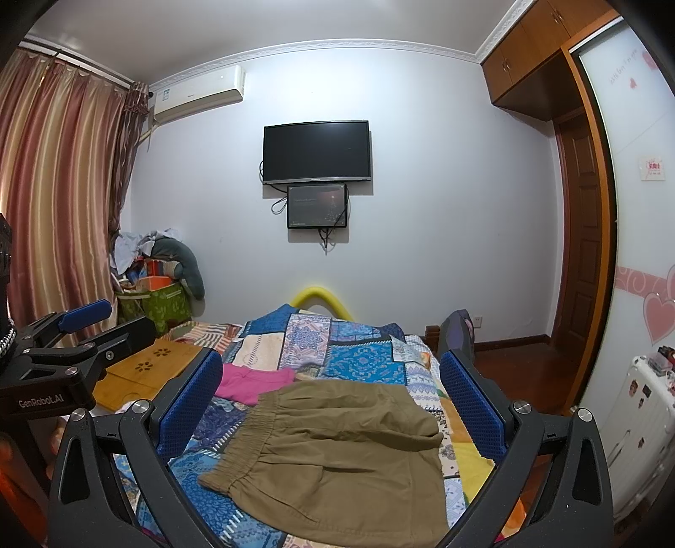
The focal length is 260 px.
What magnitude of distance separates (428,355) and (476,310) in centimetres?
122.6

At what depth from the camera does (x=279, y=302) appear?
1.867 meters

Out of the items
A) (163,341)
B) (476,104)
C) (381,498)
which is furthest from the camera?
(476,104)

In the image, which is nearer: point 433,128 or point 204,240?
point 433,128

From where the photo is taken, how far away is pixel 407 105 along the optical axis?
154.0 cm

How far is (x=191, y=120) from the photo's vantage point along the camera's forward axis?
1662mm

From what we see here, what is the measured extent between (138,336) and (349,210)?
1.694 m

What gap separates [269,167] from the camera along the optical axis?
163.2 centimetres

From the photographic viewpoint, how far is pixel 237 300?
188.1 centimetres

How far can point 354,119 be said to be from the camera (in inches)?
62.72

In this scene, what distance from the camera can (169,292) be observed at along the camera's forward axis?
1604 mm

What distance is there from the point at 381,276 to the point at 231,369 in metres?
1.249

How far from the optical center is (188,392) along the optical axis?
0.078 meters

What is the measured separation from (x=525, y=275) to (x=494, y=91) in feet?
5.060

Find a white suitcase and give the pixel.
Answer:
(637, 426)

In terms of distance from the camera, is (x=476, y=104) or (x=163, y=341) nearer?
(x=163, y=341)

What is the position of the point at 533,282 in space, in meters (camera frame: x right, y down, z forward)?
(1.727, 0.021, 1.713)

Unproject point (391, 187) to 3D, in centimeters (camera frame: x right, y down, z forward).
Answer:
(41.9, -63.0, 167.0)

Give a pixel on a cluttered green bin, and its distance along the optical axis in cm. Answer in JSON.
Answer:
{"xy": [156, 304], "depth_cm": 145.6}
